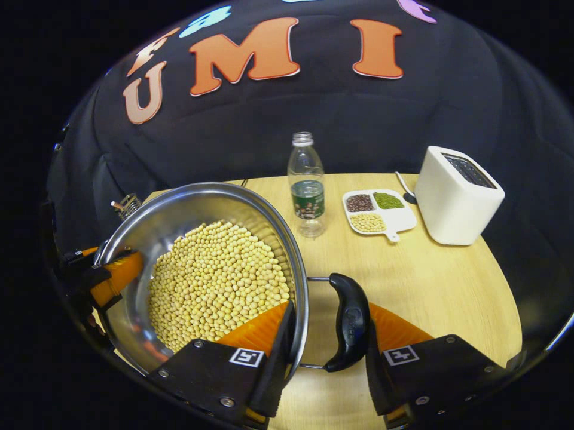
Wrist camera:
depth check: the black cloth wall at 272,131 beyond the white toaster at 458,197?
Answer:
yes
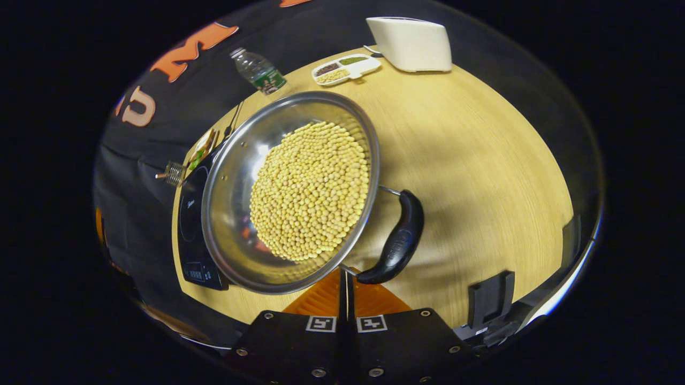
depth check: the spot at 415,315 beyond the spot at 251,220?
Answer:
no
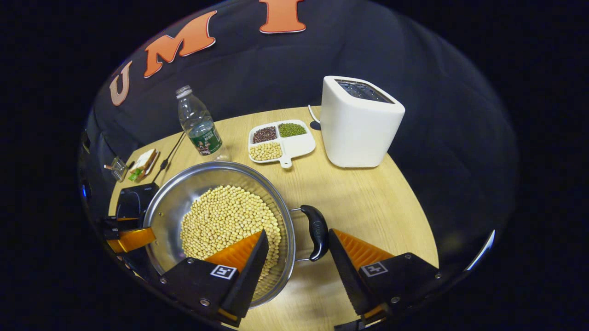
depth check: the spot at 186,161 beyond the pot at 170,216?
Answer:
yes
